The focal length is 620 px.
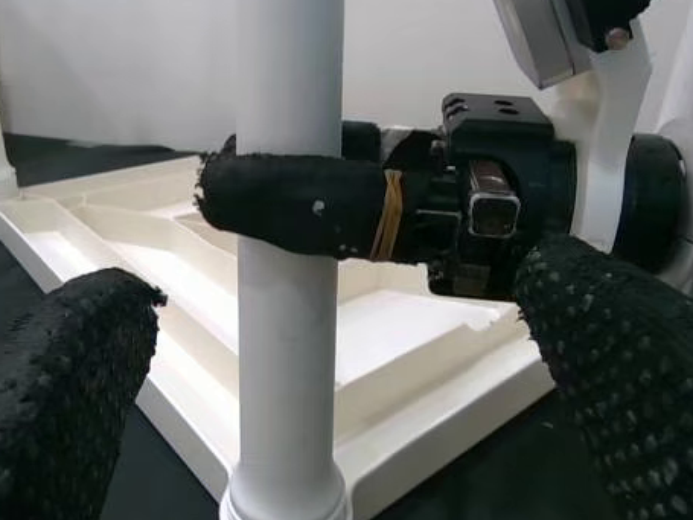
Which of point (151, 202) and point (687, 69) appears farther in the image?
point (151, 202)

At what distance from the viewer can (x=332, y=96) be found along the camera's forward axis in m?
0.160

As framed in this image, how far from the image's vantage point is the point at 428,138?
0.185 m

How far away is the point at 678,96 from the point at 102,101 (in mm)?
618

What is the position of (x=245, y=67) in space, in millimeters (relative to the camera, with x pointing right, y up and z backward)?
(-26, 49, -156)

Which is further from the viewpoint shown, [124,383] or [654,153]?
[654,153]

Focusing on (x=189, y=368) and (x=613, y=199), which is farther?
(x=189, y=368)

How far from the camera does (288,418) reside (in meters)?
0.195

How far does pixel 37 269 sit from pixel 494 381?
318 mm

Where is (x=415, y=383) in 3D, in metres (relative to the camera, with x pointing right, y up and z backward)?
(0.033, -0.060, -0.309)

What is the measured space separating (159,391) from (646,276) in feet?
0.811

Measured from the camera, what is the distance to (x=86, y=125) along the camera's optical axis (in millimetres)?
753

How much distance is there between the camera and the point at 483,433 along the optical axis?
1.056 ft

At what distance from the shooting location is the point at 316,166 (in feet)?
0.512

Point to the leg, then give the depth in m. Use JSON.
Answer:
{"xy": [288, 340], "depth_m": 0.182}

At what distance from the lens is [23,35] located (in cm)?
72.8

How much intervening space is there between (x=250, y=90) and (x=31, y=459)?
0.380 feet

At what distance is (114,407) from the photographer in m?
0.081
